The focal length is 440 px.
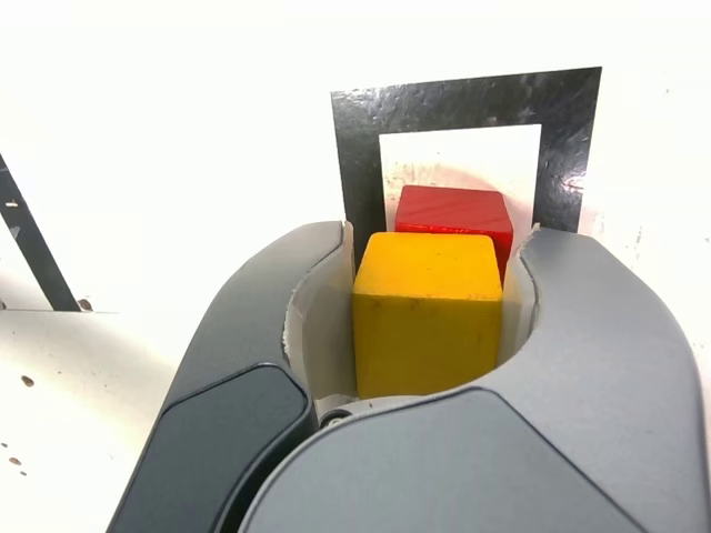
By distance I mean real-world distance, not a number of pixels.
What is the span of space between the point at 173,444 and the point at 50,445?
36.7 centimetres

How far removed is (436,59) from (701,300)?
15.0 centimetres

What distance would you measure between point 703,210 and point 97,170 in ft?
0.86

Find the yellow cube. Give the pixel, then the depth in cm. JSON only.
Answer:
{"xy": [428, 307], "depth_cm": 11.4}

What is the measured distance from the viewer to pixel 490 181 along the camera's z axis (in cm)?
17.4

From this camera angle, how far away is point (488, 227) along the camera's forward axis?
0.14 m

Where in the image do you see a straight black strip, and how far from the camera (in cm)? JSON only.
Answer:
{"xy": [34, 249], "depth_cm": 23.9}

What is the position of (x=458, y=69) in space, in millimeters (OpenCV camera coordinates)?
(39, -72, 157)

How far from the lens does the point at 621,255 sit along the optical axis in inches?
7.06

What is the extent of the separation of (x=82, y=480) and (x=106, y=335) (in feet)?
0.60

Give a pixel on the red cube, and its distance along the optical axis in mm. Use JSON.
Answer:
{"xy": [456, 212], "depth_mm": 155}

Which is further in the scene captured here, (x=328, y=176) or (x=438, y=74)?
(x=328, y=176)

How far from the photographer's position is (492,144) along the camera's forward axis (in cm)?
16.7

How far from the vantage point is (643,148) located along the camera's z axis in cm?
15.8

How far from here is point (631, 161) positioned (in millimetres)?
161

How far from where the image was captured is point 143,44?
6.81 inches

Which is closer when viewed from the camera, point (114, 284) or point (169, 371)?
point (114, 284)

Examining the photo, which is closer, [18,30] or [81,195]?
[18,30]

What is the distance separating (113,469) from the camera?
1.115ft

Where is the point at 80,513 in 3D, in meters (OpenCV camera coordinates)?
(-0.247, 0.224, 0.390)
